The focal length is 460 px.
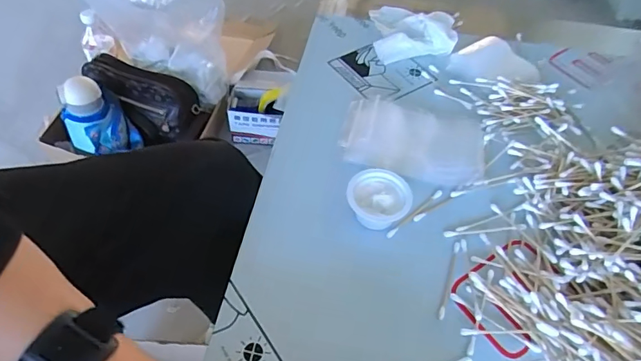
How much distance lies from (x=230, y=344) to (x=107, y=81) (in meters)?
0.806

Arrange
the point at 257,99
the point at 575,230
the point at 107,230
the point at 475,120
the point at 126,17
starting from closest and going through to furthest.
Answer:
the point at 575,230
the point at 107,230
the point at 475,120
the point at 126,17
the point at 257,99

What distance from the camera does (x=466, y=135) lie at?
18.22 inches

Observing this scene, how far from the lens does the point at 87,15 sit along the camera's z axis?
3.144 ft

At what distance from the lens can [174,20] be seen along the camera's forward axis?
3.288 feet

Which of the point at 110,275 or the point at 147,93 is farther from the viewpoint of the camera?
the point at 147,93

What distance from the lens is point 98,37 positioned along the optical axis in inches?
41.23

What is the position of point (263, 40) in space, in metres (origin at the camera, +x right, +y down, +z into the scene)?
(-0.154, -0.377, 1.250)

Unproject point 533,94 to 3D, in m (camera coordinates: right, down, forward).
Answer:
(0.226, -0.091, 0.490)

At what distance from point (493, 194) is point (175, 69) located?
779 mm

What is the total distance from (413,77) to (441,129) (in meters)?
0.089

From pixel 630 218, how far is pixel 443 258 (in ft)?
0.466

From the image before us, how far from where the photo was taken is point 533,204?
41.0 cm

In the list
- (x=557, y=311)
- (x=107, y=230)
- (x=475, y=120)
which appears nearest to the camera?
(x=557, y=311)

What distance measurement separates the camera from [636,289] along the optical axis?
340 millimetres

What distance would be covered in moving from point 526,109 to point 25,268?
458mm

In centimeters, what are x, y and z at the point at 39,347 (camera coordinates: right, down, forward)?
(-14.4, 8.5, 23.7)

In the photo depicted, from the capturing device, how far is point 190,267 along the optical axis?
45.2 cm

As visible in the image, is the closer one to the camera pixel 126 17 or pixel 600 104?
pixel 600 104

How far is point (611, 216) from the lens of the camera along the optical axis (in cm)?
38.6

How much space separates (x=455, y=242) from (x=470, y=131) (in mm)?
129

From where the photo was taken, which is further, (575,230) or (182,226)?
(182,226)

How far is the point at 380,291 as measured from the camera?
37.4 centimetres
